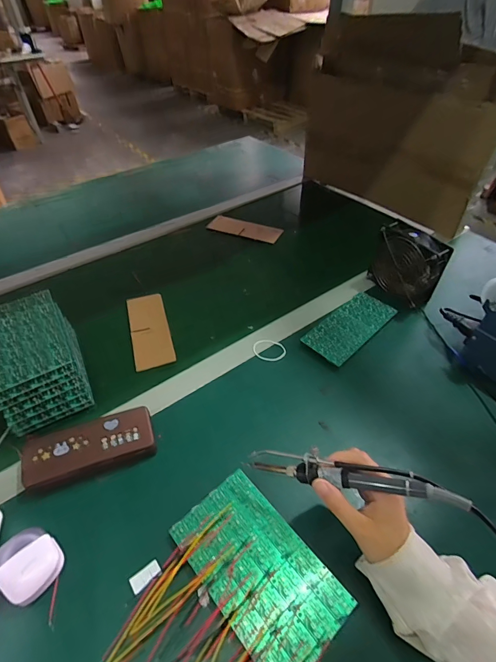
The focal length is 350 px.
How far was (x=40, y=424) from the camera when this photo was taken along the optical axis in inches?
19.12

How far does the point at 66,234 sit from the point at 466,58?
0.92 metres

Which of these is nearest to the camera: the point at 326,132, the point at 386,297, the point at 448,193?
the point at 386,297

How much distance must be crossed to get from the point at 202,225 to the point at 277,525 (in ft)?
2.28

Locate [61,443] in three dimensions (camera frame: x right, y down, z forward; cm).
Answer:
(-23.1, 13.9, 43.2)

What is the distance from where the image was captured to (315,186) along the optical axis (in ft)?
3.42

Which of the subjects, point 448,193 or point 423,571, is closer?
point 423,571

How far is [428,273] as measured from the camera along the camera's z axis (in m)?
0.58

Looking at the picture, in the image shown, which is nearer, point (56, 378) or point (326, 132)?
point (56, 378)

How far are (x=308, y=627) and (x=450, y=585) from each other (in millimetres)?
133

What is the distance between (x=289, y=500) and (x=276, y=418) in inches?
4.25

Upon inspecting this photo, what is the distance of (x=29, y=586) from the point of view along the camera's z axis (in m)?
0.34

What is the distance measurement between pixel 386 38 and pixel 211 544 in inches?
37.32

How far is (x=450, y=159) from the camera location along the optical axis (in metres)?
0.70

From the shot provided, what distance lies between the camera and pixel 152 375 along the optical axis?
0.56 metres

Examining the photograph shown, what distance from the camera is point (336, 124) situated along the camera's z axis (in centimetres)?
89.0

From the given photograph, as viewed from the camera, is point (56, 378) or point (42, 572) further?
point (56, 378)

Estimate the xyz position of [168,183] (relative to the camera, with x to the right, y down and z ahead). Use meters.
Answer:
(-0.229, -0.427, 1.009)

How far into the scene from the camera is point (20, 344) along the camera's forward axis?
0.48 meters

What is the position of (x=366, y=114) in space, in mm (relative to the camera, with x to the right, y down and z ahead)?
(276, -506, 817)

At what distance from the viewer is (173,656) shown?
1.058ft

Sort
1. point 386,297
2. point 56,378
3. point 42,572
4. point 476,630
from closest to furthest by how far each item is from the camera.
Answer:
point 476,630 < point 42,572 < point 56,378 < point 386,297

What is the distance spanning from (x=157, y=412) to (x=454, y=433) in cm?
40.7
